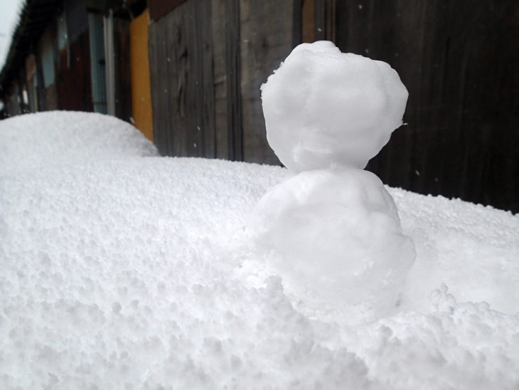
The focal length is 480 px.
(1) How wide does the snowball at x=335, y=235 measure? Answer in a sentence.
Solution: Edge to edge, the snowball at x=335, y=235 spans 4.1 in.
(2) i wonder if the snowman head is wider than 3 in
Solution: yes
(3) Work out how far the snowman head at x=330, y=108 is from the snowball at x=335, y=235. Reply in plain English.
Solution: Straight-line distance, the snowman head at x=330, y=108 to the snowball at x=335, y=235: 3.2 in.
